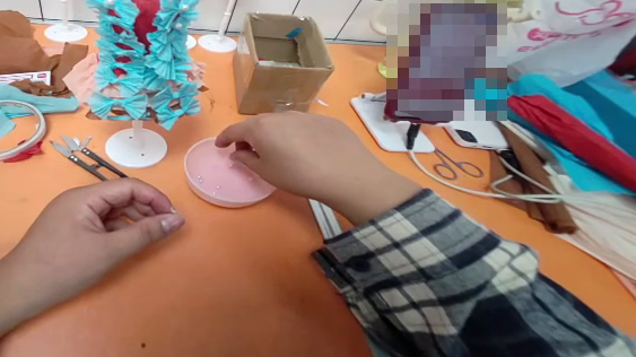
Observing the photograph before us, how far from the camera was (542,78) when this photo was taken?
56.7 cm

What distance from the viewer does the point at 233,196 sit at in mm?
344

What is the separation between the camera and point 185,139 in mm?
365

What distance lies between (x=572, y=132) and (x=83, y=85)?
1.621 feet

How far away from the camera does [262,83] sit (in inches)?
14.24

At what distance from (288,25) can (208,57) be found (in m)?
0.13

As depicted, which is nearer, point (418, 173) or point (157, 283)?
point (157, 283)

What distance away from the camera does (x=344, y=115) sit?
49.3 centimetres

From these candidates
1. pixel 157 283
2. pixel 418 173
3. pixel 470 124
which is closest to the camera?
pixel 157 283

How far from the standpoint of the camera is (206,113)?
1.320 ft

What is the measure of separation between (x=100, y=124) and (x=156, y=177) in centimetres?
10.4

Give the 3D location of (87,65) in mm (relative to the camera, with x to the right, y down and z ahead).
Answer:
(-154, -96, 200)

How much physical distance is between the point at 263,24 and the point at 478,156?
13.06 inches

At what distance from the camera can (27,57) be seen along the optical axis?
30.2 cm

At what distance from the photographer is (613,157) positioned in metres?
0.47

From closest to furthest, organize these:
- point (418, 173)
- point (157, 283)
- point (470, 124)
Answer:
point (157, 283) → point (418, 173) → point (470, 124)

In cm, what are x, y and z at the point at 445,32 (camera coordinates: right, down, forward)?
(13.5, -20.0, 40.2)

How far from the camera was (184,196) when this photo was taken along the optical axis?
0.33 metres

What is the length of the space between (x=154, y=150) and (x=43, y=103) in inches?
5.44

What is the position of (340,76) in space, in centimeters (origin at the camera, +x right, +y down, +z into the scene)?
(4.1, -19.8, 54.9)

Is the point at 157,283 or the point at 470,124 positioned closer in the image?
the point at 157,283

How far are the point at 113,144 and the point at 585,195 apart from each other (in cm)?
47.5
